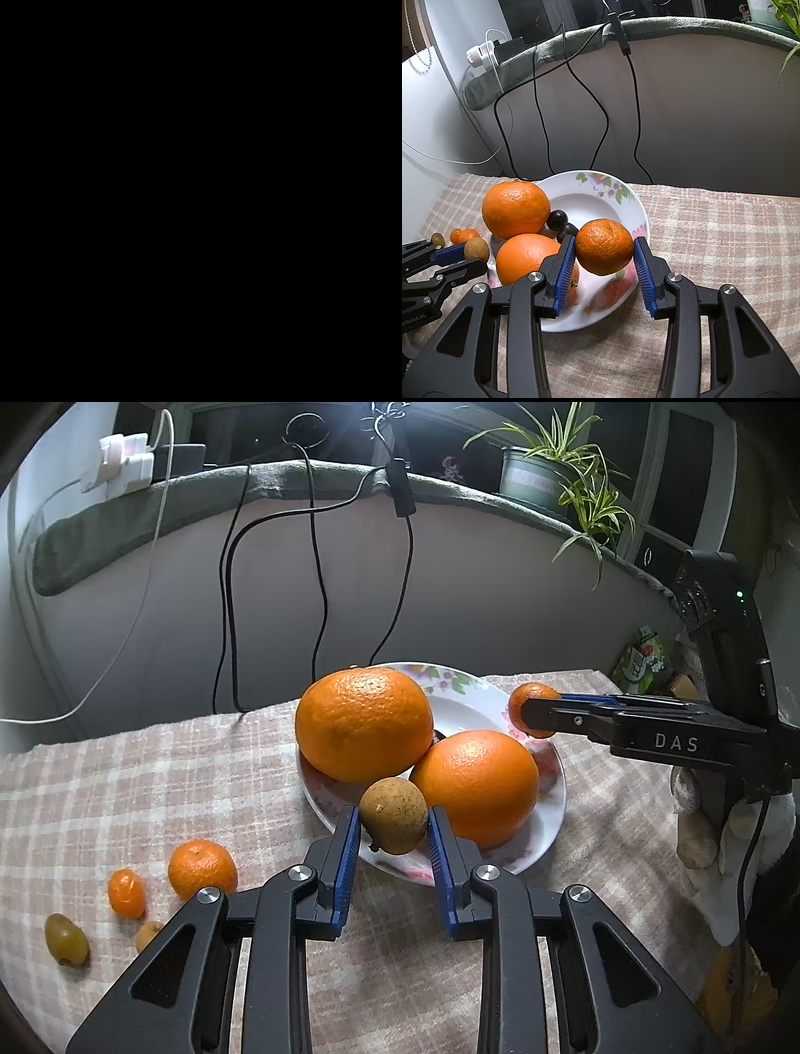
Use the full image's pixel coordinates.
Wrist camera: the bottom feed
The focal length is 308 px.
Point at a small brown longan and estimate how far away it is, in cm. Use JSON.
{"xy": [394, 816], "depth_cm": 10.8}
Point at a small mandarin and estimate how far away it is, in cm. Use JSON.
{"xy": [201, 867], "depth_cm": 11.4}
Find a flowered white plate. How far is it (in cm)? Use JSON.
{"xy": [465, 696], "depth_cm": 24.5}
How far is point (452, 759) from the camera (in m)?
0.14
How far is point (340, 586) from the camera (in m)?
0.32
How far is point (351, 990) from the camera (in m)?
0.11
